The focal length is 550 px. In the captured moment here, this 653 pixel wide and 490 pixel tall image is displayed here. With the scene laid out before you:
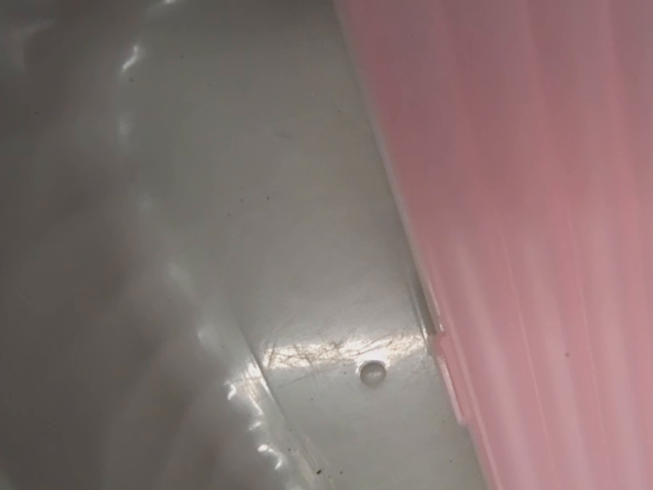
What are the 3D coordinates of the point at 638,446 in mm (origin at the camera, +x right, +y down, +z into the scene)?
(83, 50, 141)

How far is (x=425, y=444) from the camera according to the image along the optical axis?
184mm

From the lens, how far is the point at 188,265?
0.147m

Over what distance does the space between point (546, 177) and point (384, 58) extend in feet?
0.132

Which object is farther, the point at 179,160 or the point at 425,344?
the point at 425,344

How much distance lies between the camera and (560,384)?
0.427 ft

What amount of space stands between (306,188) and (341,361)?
53 mm

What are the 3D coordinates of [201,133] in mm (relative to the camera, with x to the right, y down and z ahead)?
(-29, -25, 134)

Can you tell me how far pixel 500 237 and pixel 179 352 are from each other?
89 millimetres

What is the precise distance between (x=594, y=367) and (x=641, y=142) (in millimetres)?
52

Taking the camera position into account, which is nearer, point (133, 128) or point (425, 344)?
point (133, 128)

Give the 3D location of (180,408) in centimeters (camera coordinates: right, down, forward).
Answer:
(-3.8, 4.1, 15.0)

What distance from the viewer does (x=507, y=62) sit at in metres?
0.099

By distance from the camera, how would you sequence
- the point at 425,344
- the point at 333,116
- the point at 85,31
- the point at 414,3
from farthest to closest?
the point at 425,344
the point at 333,116
the point at 85,31
the point at 414,3

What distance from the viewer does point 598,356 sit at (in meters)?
0.128

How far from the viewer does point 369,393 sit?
6.80 inches

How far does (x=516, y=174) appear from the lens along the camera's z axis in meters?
0.108

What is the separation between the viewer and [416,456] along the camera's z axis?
0.186 metres

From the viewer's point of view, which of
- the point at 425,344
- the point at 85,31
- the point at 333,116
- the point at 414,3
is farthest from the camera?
the point at 425,344

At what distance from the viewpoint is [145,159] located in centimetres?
13.4

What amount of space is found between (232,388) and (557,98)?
11.5 cm

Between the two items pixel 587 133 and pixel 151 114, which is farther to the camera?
pixel 151 114

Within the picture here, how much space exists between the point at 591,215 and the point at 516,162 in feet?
0.071
